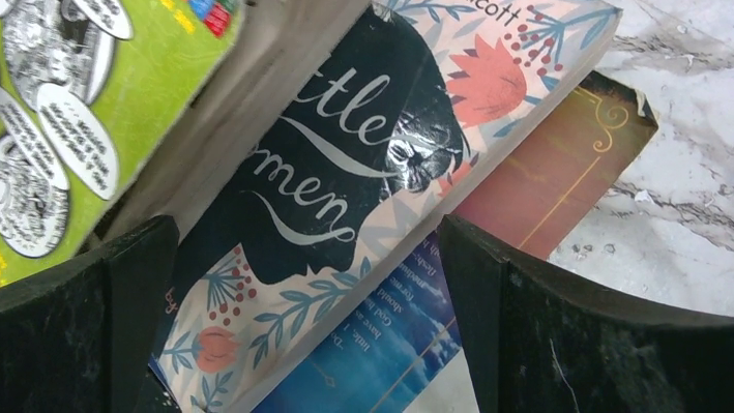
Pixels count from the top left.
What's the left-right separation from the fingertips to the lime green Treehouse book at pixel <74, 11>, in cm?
6.2 to the left
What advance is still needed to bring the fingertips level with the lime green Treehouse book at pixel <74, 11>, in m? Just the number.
0.031
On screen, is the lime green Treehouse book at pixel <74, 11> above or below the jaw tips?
above
